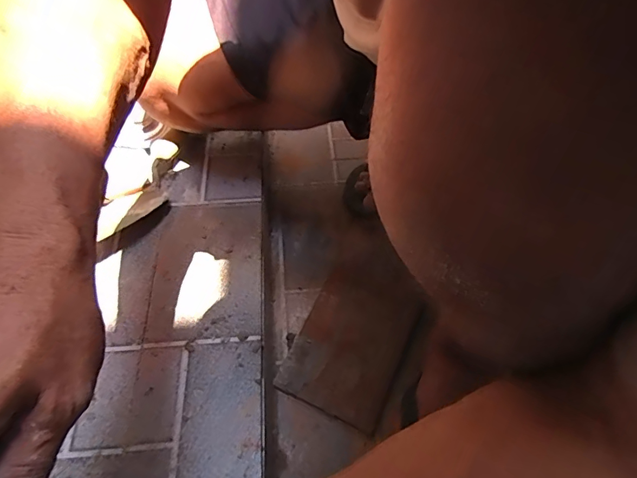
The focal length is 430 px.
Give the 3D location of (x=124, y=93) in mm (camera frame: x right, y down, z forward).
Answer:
(-119, -89, 265)

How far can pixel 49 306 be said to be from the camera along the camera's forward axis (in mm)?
193

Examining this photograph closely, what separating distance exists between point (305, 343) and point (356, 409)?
3.96 inches

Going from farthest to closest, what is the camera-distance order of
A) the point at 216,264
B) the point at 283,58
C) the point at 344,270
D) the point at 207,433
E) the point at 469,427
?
the point at 344,270 > the point at 216,264 > the point at 283,58 > the point at 207,433 > the point at 469,427

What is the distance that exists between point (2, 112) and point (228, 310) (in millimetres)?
316

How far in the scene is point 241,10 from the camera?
462mm

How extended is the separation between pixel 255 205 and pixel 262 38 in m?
0.208

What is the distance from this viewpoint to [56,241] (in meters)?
0.202

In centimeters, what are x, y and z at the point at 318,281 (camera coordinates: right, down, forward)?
(0.0, 5.8, 59.5)

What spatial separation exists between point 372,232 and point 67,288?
0.467m

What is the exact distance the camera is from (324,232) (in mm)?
648

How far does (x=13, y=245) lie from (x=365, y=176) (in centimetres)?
53.7

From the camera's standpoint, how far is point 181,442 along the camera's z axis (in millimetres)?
406

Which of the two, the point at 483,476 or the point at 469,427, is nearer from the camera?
the point at 483,476

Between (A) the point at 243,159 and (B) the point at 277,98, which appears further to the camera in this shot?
(A) the point at 243,159

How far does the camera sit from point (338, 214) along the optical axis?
66.6cm

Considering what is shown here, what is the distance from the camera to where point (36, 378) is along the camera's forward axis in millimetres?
180

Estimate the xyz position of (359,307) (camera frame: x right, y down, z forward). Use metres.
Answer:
(0.054, 0.089, 0.562)

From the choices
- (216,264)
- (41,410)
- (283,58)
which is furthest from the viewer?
(216,264)

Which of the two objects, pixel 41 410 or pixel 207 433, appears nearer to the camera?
pixel 41 410

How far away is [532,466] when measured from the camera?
0.664 feet

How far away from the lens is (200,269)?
20.47 inches

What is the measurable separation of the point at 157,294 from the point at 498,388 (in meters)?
0.387
